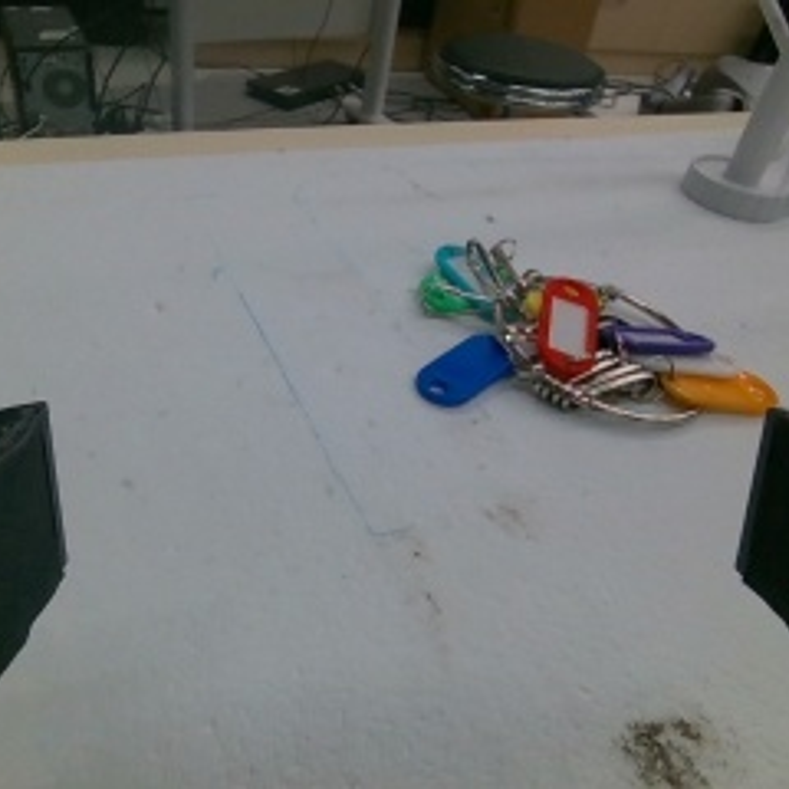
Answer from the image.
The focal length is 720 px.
<question>In this image, is the red tag narrower than 8.9 mm?</question>
<answer>no</answer>
<question>Along the viewing direction, how far away is the red tag in mm?</question>
<answer>That's 266 mm.</answer>
